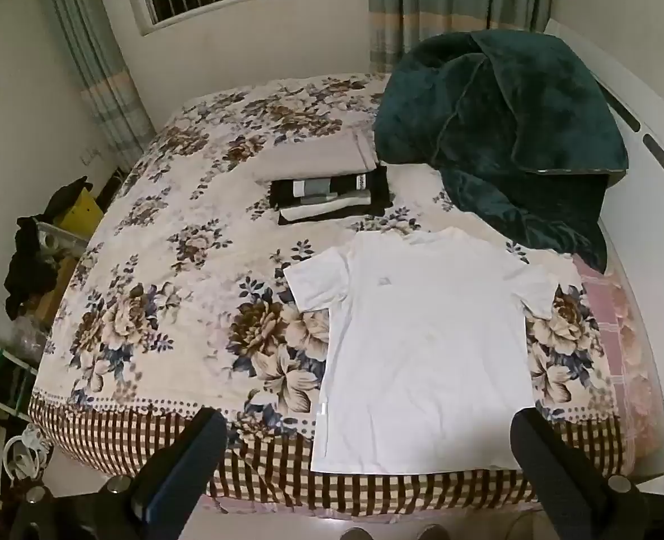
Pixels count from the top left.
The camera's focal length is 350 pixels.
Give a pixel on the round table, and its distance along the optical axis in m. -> not visible
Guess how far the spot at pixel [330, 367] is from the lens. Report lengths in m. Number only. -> 0.672
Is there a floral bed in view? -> yes
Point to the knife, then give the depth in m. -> not visible
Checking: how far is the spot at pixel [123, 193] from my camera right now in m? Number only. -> 1.207
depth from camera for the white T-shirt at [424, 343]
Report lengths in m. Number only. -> 0.672
